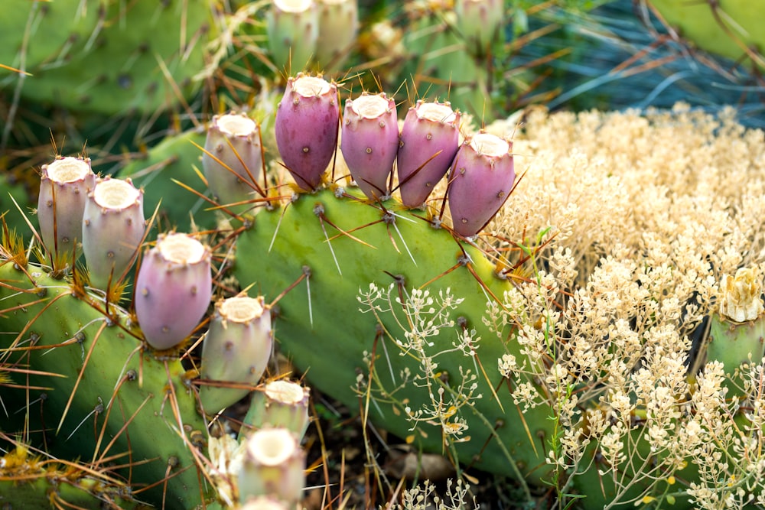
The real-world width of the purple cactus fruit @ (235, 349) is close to 3 cm.
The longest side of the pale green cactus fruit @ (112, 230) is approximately 5 cm.
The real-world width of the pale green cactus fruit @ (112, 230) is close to 3 cm.
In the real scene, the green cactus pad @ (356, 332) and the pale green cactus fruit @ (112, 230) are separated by 15 cm, point to point.
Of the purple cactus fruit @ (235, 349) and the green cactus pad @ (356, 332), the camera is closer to the purple cactus fruit.
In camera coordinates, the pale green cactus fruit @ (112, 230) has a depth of 49 cm.
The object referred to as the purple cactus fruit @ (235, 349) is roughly 5 cm long.
